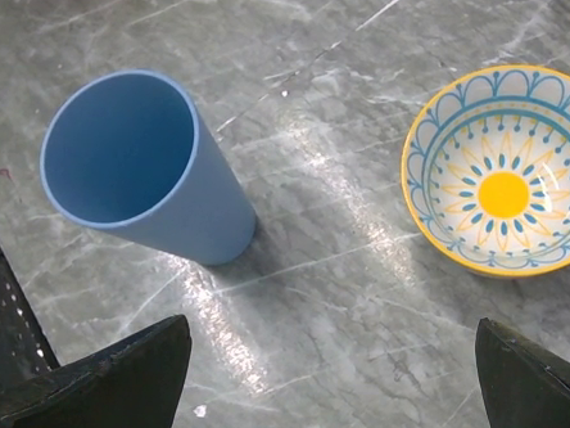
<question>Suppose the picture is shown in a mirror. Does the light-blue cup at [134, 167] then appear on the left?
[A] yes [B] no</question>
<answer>B</answer>
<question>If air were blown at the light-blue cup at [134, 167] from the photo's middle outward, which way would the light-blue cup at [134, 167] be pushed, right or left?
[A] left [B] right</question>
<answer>A</answer>
